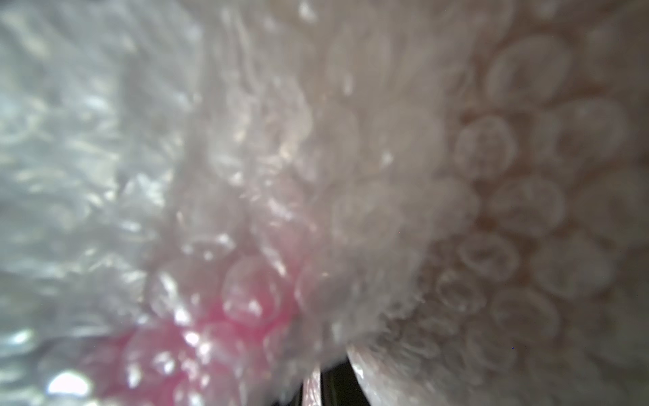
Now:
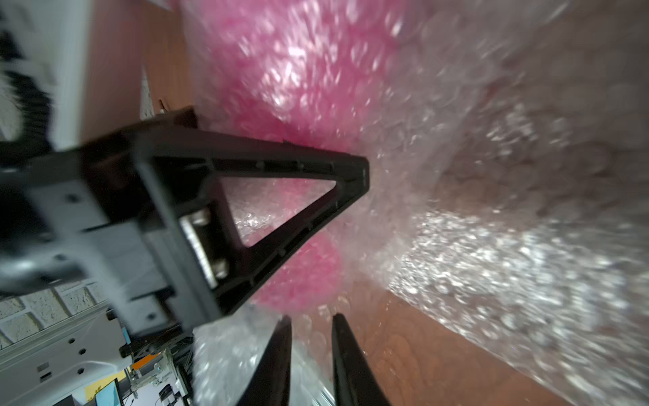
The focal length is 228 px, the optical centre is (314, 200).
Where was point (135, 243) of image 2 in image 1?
out of view
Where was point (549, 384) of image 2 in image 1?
out of view
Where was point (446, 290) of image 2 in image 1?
out of view
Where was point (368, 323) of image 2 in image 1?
out of view
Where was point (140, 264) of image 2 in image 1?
out of view
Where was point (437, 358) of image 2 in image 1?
out of view
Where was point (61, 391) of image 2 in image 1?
out of view
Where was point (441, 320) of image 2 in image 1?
out of view
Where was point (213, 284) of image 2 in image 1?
out of view
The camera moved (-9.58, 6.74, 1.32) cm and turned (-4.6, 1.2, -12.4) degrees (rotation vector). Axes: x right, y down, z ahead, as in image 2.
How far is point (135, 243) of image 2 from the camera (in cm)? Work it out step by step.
Match in image 1: out of view, so can't triangulate
Depth by eye ≈ 7.8 cm
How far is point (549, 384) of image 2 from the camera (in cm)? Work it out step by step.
Match in image 1: out of view, so can't triangulate
Depth by eye ≈ 11.0 cm
